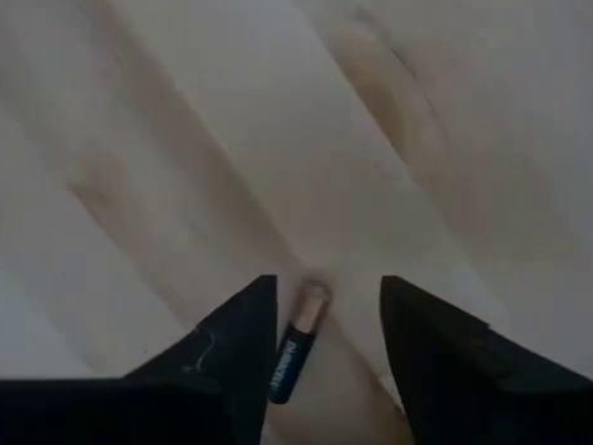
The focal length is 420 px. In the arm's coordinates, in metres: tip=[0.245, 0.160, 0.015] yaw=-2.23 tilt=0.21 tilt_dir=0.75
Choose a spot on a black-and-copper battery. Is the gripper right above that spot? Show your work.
Black-and-copper battery: at (316, 296)
Spot straight below the gripper: (340, 255)
Gap right in the image ≈ -0.008 m
Gap up in the image ≈ -0.015 m
Image right, in the arm's axes = (cos(yaw), sin(yaw)) = (cos(-2.23), sin(-2.23)) = (-0.612, -0.790)
Image up, in the arm's axes = (-sin(yaw), cos(yaw)) = (0.790, -0.612)
Move = gap right × image right + gap up × image up = -0.008 × (-0.612, -0.790) + (-0.015) × (0.790, -0.612) = (-0.007, 0.015) m
Goal = tip + move = (0.245, 0.160) + (-0.007, 0.015) = (0.238, 0.175) m
Distance to move = √((-0.007)² + 0.015²) = 0.017 m
Lined up (within 0.02 m)? 0.017 < 0.02, so yes
